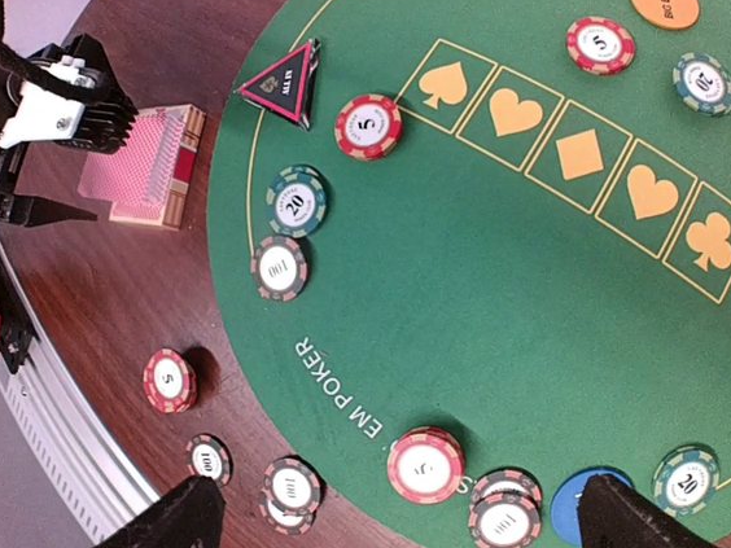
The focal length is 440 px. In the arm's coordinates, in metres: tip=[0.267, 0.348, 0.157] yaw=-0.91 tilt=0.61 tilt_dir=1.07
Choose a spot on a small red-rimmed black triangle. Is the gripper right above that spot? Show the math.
Small red-rimmed black triangle: at (281, 90)
Going straight down, the gripper lands at: (472, 410)
Error right in the picture ~ -0.110 m
Error up in the picture ~ 0.201 m
Picture right, in the arm's axes = (cos(yaw), sin(yaw)) = (cos(-0.91), sin(-0.91)) = (0.614, -0.790)
Picture up, in the arm's axes = (-sin(yaw), cos(yaw)) = (0.790, 0.614)
Move = error right * picture right + error up * picture up = -0.110 * (0.614, -0.790) + 0.201 * (0.790, 0.614) = (0.091, 0.210) m
Goal = tip + move = (0.267, 0.348) + (0.091, 0.210) = (0.358, 0.558) m
Distance to move = sqrt(0.091**2 + 0.210**2) = 0.229 m
Lined up (within 0.02 m)? 0.229 >= 0.02, so no
